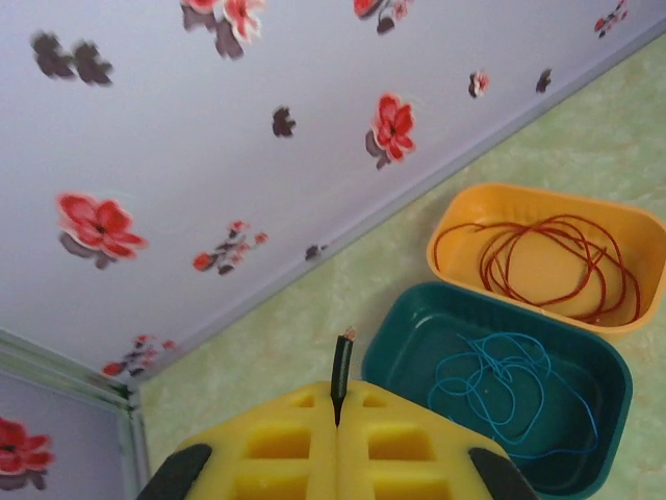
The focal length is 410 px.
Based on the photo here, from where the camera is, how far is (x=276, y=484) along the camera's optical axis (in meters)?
0.06

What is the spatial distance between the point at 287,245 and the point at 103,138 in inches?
11.90

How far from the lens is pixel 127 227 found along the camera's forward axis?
0.52 meters

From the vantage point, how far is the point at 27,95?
0.39 m

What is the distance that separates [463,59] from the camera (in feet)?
1.94

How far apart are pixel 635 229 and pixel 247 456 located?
0.54m

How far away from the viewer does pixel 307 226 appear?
25.72 inches

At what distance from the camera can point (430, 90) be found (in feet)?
1.96

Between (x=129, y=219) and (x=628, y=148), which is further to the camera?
(x=628, y=148)

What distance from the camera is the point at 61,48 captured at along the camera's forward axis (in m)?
0.38

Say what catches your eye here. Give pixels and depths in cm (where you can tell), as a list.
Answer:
- orange bin (458, 224): 55.8 cm
- teal bin (401, 328): 50.5 cm
- back wall (260, 156): 54.4 cm
- blue cable (489, 380)
- red cable (497, 269)

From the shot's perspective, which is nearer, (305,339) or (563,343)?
(563,343)

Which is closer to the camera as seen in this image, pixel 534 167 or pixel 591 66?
pixel 534 167

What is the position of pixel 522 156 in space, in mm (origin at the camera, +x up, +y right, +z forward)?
(145, 298, 637)

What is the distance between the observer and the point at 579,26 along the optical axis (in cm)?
64.8

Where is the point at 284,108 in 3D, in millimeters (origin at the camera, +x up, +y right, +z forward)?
(179, -62, 518)

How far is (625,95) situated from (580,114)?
0.234 feet

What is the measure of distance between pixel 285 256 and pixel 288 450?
0.60 metres
